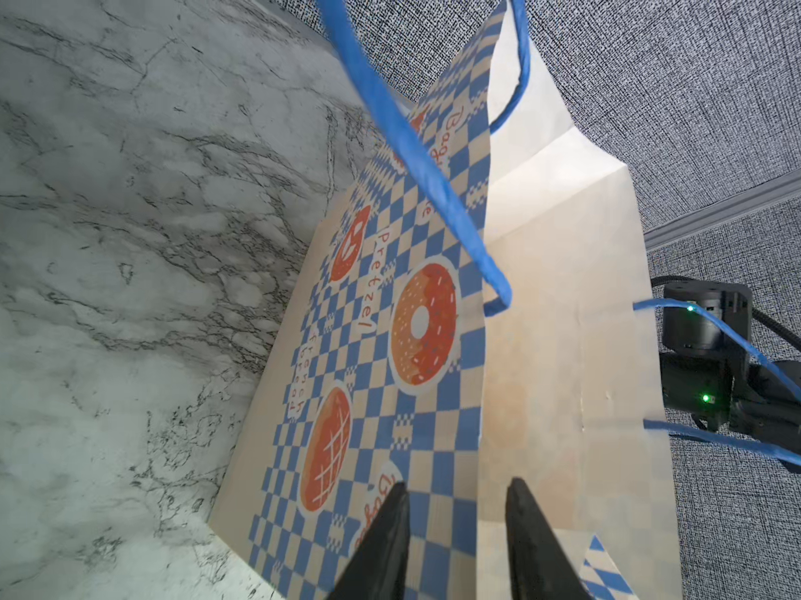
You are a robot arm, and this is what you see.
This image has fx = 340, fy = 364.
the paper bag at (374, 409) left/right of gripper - left
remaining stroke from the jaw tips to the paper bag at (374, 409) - 1.7 in
